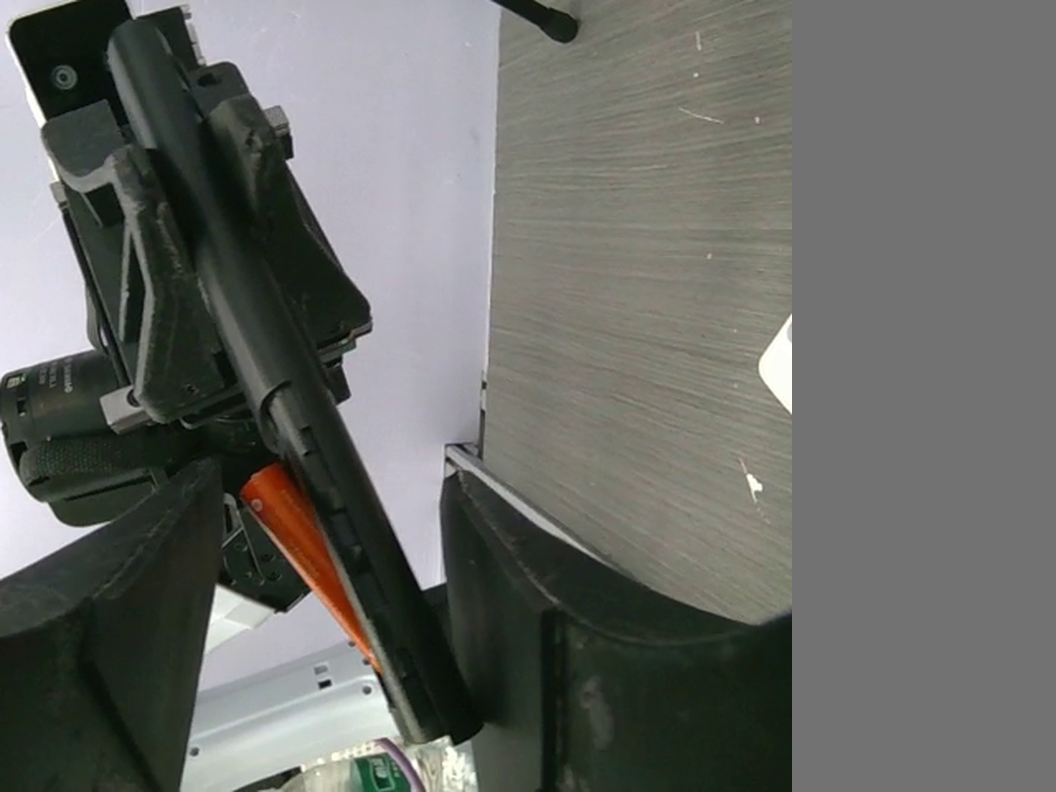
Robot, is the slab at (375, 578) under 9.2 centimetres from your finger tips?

yep

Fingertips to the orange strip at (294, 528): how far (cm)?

approximately 2.4 centimetres

